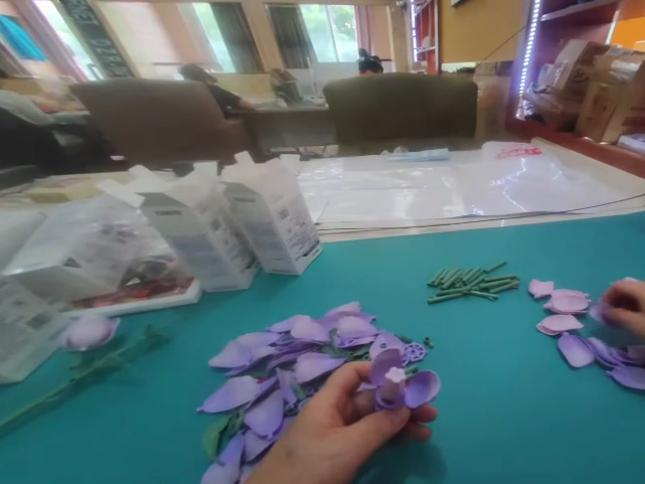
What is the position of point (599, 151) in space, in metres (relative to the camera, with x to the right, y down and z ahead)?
(0.768, -0.348, 0.697)

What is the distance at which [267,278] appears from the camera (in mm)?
557

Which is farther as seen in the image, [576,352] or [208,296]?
[208,296]

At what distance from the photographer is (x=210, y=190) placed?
0.47 m

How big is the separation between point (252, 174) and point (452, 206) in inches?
16.99

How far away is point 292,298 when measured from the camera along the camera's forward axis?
493 mm

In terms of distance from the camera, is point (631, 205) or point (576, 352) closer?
point (576, 352)

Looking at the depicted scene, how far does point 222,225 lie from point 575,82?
1.15m

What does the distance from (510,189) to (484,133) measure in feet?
3.75

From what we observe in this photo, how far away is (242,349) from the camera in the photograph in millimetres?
413

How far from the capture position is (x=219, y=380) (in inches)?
15.23

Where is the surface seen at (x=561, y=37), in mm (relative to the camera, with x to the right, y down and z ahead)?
(818, -988, 898)

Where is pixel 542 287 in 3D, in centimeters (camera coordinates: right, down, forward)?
(29.4, 8.5, 36.8)

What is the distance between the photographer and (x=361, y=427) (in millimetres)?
211

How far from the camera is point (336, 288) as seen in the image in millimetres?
486

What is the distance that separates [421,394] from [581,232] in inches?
19.43

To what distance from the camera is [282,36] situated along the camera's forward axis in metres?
6.45

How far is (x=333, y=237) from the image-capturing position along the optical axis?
0.64 m

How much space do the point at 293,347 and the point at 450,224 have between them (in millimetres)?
435

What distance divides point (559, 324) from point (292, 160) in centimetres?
46.0

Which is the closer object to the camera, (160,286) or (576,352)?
(576,352)
